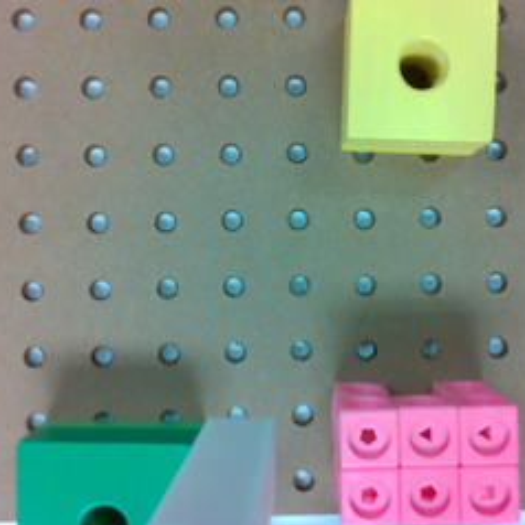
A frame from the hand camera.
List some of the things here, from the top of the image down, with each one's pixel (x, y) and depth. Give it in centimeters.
1. yellow block: [420, 76], 25.3 cm
2. pink cube block: [464, 387], 25.3 cm
3. pink cube block: [369, 389], 25.2 cm
4. pink cube block: [429, 424], 22.3 cm
5. pink cube block: [488, 424], 22.4 cm
6. pink cube block: [367, 433], 22.9 cm
7. pink cube block: [490, 495], 22.6 cm
8. pink cube block: [426, 495], 23.1 cm

